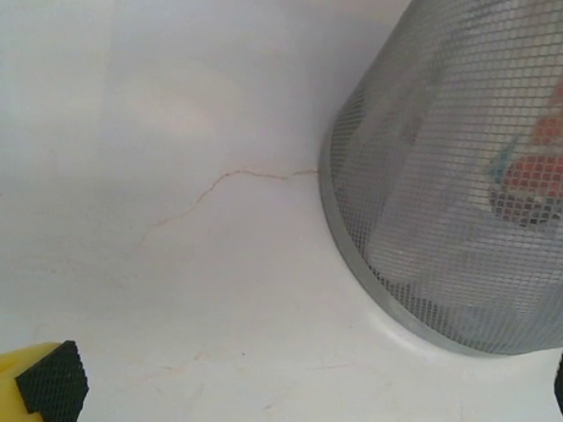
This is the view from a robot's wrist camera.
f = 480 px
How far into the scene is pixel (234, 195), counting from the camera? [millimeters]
Measured from the camera, pixel (234, 195) is 282 millimeters away.
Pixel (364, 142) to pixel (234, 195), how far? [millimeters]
The segment joining pixel (364, 142) and pixel (234, 195) has a length of 80 millimeters.
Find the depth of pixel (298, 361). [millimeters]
The distance from the camera to pixel (298, 361) is 253 millimeters.
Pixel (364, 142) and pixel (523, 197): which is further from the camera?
Given pixel (364, 142) and pixel (523, 197), the farther one from the lens is pixel (364, 142).
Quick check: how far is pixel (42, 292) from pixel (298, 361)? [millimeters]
Between pixel (42, 292) and pixel (298, 361), the distance is 127 millimeters.
